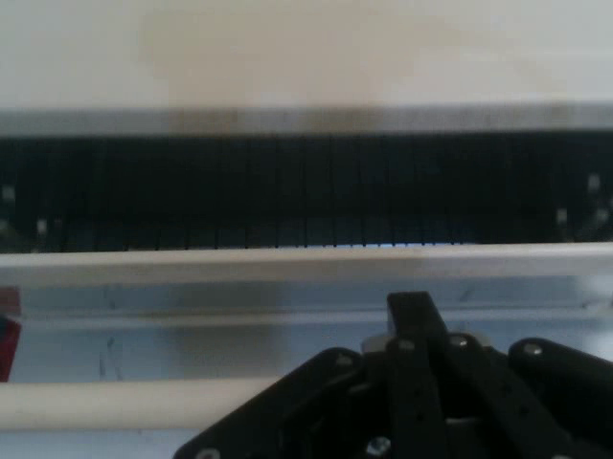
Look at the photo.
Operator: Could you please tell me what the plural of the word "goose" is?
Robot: The plural of "goose" is "geese".
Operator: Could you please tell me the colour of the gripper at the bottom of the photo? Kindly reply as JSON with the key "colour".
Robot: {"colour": "black"}
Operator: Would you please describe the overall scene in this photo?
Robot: The photo looks onto a pale, off-white structure with horizontal edges and a wide, dark opening running across it. Thin, dark vertical lines can be seen within the opening, and a pale horizontal bar lies lower down on the left. A dark mechanical gripper reaches in from the bottom, and part of something red shows at the left edge.
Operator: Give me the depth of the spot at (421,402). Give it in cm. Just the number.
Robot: 10.8
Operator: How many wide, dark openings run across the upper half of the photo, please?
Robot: There is one wide, dark opening.
